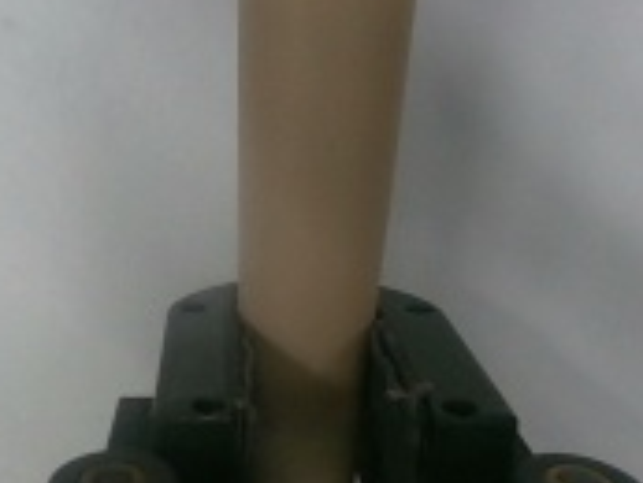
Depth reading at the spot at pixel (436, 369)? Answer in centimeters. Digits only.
8.3
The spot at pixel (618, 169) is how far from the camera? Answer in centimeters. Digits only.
14.4
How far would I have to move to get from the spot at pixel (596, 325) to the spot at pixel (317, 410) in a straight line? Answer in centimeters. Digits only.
6.9
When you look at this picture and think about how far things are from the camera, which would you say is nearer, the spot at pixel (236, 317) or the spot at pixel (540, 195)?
spot at pixel (236, 317)
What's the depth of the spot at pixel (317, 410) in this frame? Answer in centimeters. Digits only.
9.0
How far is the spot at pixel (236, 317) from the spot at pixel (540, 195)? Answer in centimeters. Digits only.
6.8
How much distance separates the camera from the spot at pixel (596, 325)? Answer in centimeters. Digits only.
14.2
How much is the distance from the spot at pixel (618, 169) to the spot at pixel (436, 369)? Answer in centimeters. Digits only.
7.5
